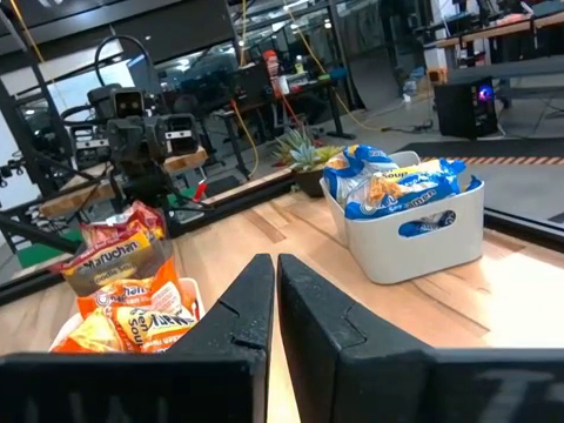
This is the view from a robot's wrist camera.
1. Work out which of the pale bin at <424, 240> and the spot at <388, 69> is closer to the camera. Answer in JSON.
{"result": "pale bin at <424, 240>"}
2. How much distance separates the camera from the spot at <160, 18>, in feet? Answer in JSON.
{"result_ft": 11.0}
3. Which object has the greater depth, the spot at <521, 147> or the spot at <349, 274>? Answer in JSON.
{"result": "spot at <521, 147>"}
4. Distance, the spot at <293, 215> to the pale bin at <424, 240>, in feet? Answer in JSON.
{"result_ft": 0.9}
